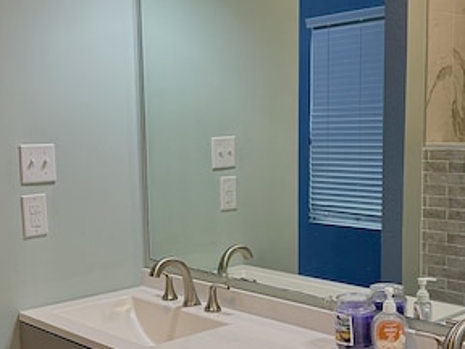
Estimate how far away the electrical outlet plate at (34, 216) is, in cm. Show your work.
Edge pixels: (33, 194), (36, 237)
Physical size ≈ 13.2 cm
Size in the image = √((36 − 33)² + (237 − 194)²) = 43 px
Focal length ≈ 720 px
Depth = focal length × physical size ÷ size in the image = 720 × 13.2 ÷ 43 = 221.0 cm
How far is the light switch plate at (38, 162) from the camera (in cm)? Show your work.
Edge pixels: (38, 143), (38, 185)
Physical size ≈ 12.5 cm
Size in the image = 185 − 143 = 42 px
Depth = focal length × physical size ÷ size in the image = 720 × 12.5 ÷ 42 = 214.3 cm
